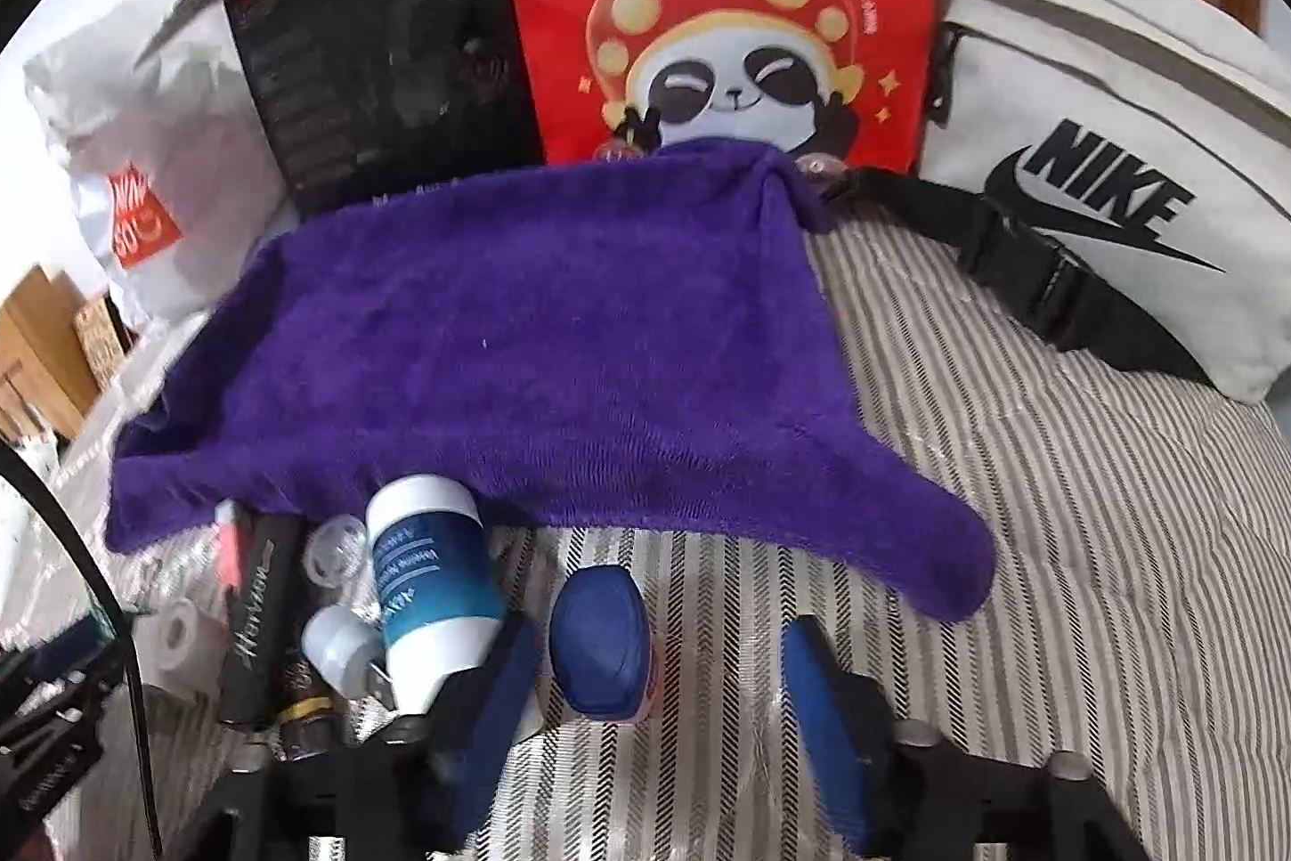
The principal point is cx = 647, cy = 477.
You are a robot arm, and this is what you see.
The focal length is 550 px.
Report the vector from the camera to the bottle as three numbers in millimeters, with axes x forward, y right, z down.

[128, -57, 25]

